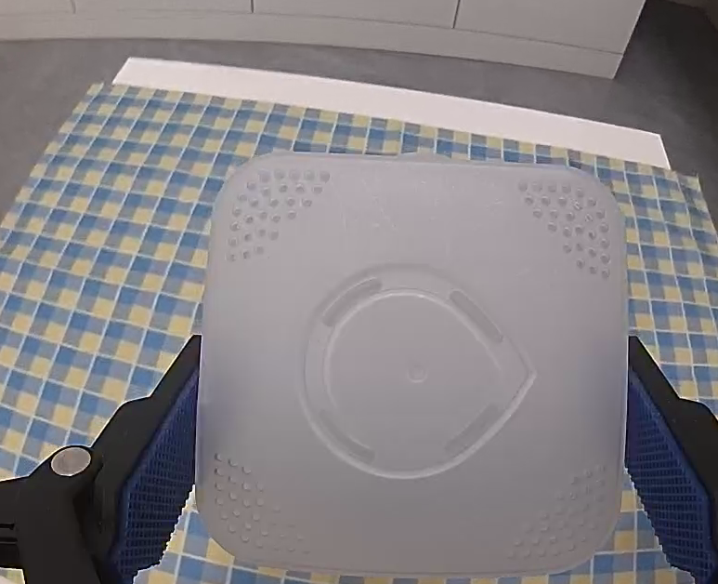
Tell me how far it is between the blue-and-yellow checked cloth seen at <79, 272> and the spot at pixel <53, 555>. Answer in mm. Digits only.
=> 361
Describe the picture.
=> A gripper with blue textured pads holds a translucent, rounded-square plastic item over a blue-and-yellow checked cloth, with white cabinet-like panels and a grey floor behind.
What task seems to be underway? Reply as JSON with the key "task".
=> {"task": "gripping a translucent plastic container or lid above a checked cloth"}
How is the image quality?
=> The scene is evenly lit and clear enough to make out, though the picture is slightly soft.
